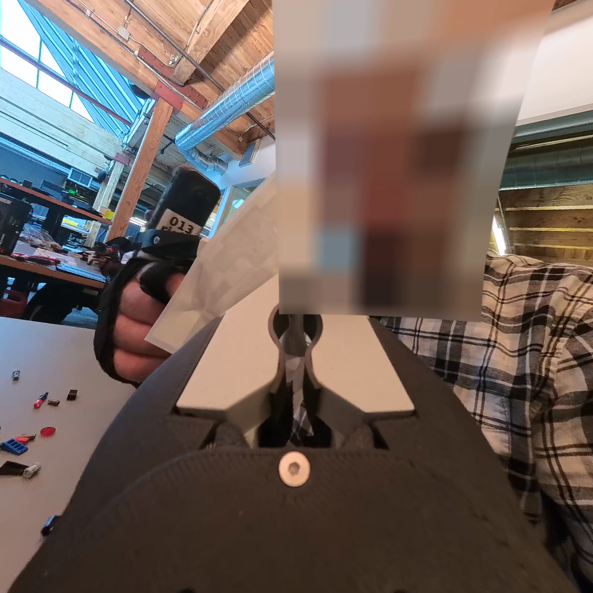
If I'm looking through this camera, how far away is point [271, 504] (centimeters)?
About 4.5 centimeters.

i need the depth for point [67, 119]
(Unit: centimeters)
Looks like 465.9 centimeters.

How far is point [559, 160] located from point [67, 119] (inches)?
My estimate is 286.6 inches.

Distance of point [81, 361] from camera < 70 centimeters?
Yep.

